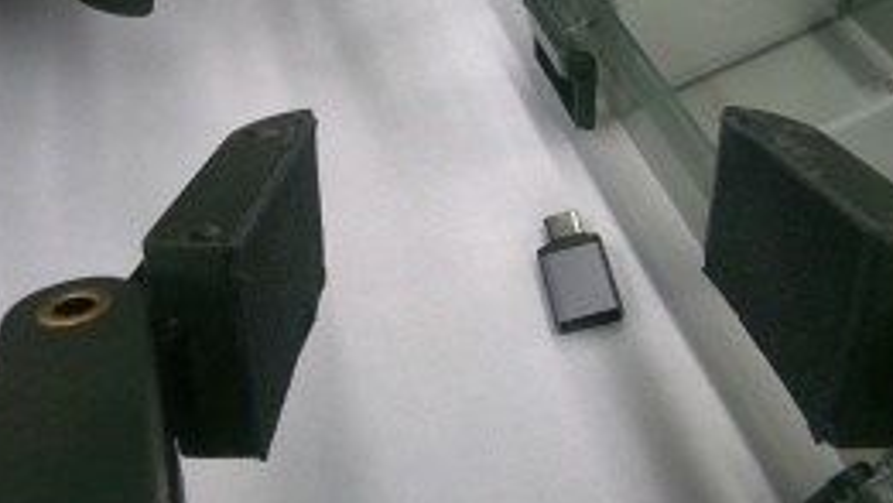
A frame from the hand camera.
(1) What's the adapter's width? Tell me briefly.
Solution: roughly 1.4 centimetres
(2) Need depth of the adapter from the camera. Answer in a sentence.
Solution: It's 15.5 centimetres away.
